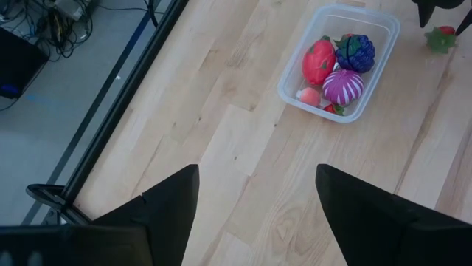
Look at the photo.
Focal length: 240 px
**Question:** Sideways adjustment for the red fruit located at x=318, y=58? A rough figure will do.
**Answer:** right: 107 mm

**Question:** Where is the dark purple spiky fruit located at x=356, y=49 left-right relative to the gripper fingers, and how far? A rough figure will do.
**Answer:** right: 152 mm

**Question:** Robot, how far are your fingertips from the small green-topped strawberry located at x=441, y=37? A rough figure will do.
**Answer:** 389 mm

**Question:** How far up or down in the gripper frame must the TCP shift to be aligned with the red fruit located at x=318, y=58? A rough figure will do.
**Answer:** up: 41 mm

**Question:** Forward gap along the gripper's axis between gripper tips and the red fruit located at x=318, y=58? A rough figure will do.
**Answer:** 268 mm

**Question:** Homework: in the wrist camera image, how far above or below the gripper axis is the dark purple spiky fruit located at x=356, y=49? A rough figure will do.
**Answer:** up: 55 mm

